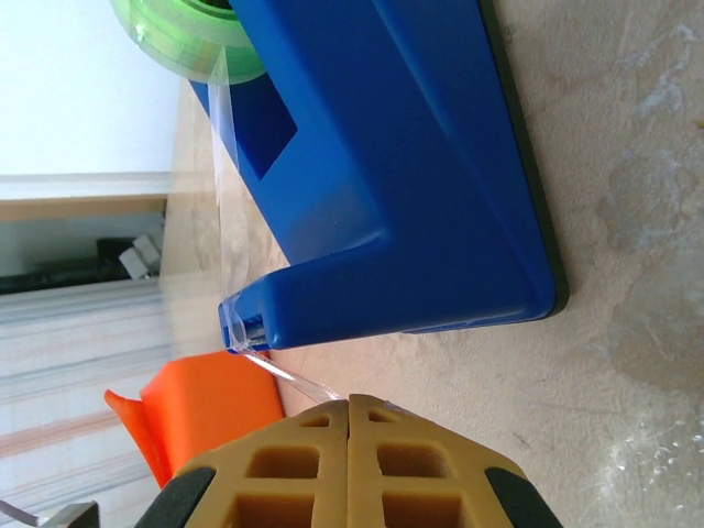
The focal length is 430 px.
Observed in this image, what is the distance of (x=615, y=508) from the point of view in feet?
0.312

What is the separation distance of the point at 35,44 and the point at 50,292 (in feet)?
1.893

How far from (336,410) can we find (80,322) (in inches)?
36.86

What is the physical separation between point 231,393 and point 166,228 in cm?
49.9

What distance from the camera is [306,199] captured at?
0.326 ft

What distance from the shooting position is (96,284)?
0.891m

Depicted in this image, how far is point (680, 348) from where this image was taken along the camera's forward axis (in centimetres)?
8.0

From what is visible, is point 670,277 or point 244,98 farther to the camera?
point 244,98

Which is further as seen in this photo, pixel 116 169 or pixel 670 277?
pixel 116 169

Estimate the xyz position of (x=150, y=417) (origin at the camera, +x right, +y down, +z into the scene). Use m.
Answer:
(-0.128, 0.100, 0.276)

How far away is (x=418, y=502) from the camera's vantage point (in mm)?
60

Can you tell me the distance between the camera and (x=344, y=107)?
83mm

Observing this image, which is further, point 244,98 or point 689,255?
point 244,98

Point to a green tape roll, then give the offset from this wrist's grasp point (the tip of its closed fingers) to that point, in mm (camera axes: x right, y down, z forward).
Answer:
(187, 33), offset (-36, -83, 0)

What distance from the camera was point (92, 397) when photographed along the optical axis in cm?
81.0

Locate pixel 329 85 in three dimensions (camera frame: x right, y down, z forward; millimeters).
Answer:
(-4, -34, 82)

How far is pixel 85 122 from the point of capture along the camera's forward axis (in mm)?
540

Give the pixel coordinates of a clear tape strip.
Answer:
[292,377]

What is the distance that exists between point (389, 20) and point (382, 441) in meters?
0.082
